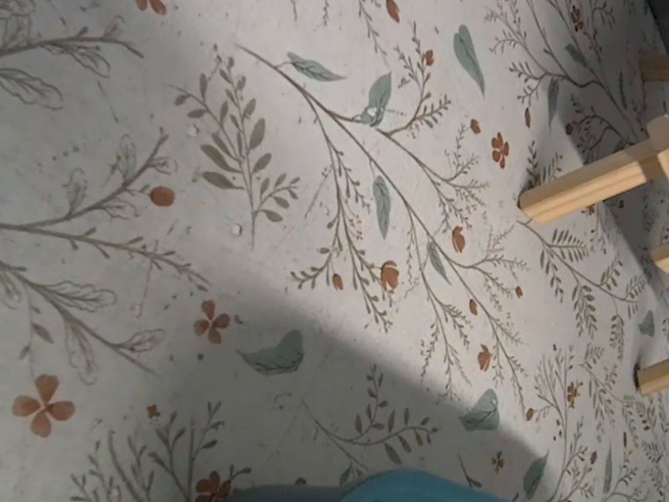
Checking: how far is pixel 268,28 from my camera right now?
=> 24.5 cm
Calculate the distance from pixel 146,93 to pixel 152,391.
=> 8.0 cm
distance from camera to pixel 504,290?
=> 34.0 cm
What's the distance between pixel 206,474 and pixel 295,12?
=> 15.2 cm
